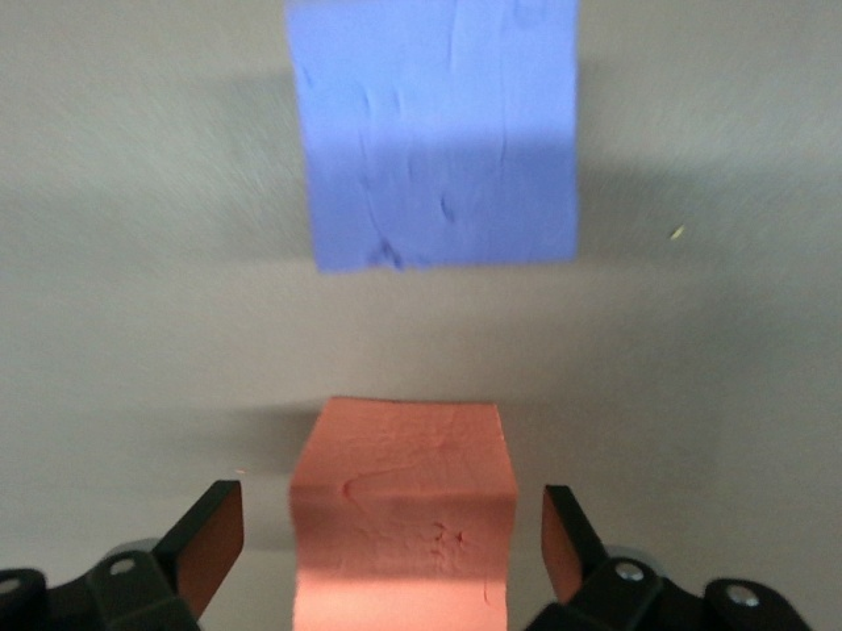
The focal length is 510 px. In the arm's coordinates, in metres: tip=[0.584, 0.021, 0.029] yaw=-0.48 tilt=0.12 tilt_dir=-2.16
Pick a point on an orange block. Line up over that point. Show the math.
Orange block: pixel (404, 492)
Where the gripper would land: (393, 513)
Offset right in the image ≈ 0.006 m
Offset up in the image ≈ 0.021 m
Image right, in the arm's axes = (cos(yaw), sin(yaw)) = (cos(-0.48), sin(-0.48)) = (0.887, -0.462)
Image up, in the arm's axes = (-sin(yaw), cos(yaw)) = (0.462, 0.887)
Move = offset right × image right + offset up × image up = 0.006 × (0.887, -0.462) + 0.021 × (0.462, 0.887) = (0.015, 0.016) m
New position = tip + move = (0.584, 0.021) + (0.015, 0.016) = (0.599, 0.037) m
Length of the move = √(0.015² + 0.016²) = 0.022 m
Lined up already (within 0.02 m)? 0.022 ≥ 0.02, so no
